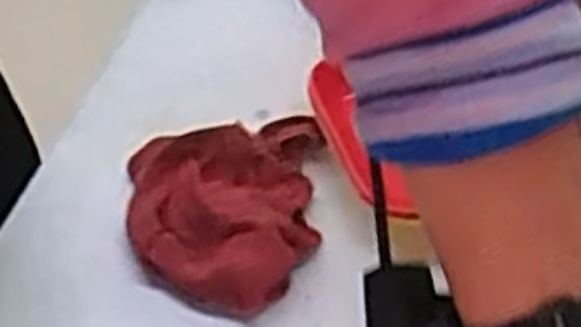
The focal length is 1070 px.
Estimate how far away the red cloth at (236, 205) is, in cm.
70.3
